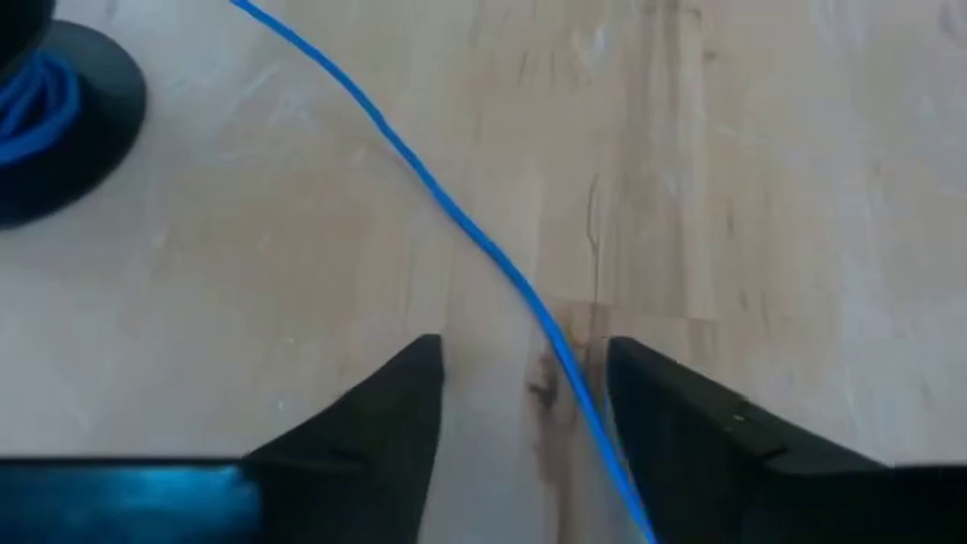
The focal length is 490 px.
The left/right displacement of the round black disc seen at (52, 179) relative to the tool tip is 10.3 centimeters left.
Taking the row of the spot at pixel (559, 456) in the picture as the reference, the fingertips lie above it.
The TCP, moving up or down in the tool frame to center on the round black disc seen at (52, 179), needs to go 3.8 centimeters up.
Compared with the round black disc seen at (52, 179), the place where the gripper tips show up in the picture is lower.
